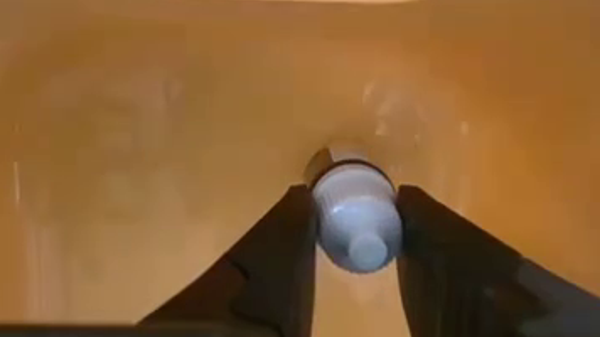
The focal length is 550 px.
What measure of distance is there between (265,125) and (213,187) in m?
0.021

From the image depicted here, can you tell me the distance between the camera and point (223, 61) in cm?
13.4

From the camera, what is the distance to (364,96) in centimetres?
14.1

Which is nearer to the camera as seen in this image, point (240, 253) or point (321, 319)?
point (240, 253)

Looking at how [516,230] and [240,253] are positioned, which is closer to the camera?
[240,253]

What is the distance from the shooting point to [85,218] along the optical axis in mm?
141

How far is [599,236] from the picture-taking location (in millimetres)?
107

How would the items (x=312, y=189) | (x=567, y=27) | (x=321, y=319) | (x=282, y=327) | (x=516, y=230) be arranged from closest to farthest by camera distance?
(x=282, y=327) < (x=567, y=27) < (x=312, y=189) < (x=516, y=230) < (x=321, y=319)

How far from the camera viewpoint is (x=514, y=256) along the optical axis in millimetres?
77

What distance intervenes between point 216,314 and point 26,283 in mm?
103

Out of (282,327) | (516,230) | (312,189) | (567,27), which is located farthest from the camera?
(516,230)

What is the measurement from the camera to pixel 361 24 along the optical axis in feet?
0.417

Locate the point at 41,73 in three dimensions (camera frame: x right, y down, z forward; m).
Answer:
(-0.061, -0.022, 0.127)

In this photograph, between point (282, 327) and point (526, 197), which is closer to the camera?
point (282, 327)

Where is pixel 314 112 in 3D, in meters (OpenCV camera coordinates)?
(0.004, -0.015, 0.141)

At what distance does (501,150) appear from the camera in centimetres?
13.6

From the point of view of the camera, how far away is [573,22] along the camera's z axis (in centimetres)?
8.5

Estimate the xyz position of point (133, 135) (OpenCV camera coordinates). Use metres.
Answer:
(-0.042, -0.008, 0.137)

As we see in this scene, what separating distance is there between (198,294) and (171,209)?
0.081m

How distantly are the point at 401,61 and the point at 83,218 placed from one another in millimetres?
90

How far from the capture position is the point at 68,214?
0.140m

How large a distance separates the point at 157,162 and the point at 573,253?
0.098 m

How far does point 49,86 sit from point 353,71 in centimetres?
7.4
